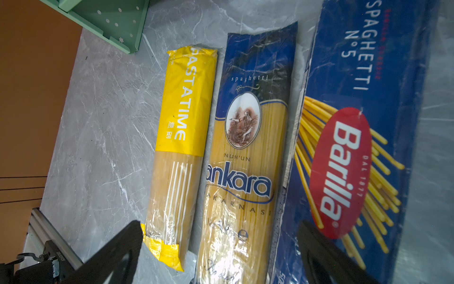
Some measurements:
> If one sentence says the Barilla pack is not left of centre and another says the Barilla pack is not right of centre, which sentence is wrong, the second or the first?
the second
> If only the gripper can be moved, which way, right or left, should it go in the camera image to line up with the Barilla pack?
right
